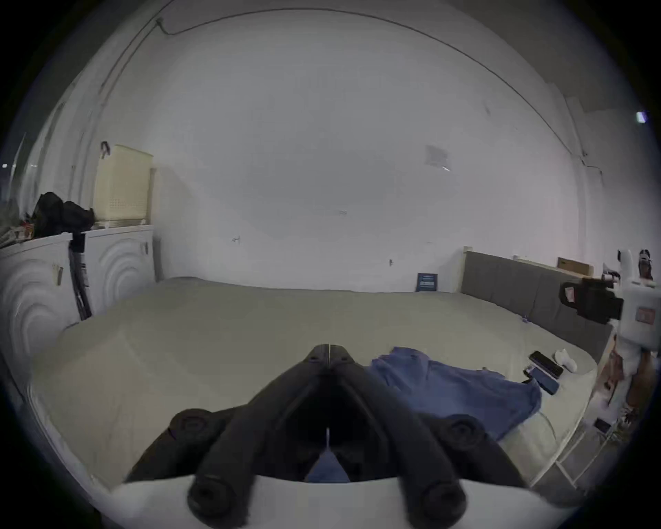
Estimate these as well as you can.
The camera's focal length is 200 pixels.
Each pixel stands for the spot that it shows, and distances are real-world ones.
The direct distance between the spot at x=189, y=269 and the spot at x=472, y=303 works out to 180.2 cm.
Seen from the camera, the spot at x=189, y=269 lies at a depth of 109.2 cm.
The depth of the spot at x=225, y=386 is 33.3 cm.
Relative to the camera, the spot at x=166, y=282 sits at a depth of 88.3 cm.
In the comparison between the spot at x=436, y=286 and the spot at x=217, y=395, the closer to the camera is the spot at x=217, y=395.
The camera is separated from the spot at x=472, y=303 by 94.9 cm.
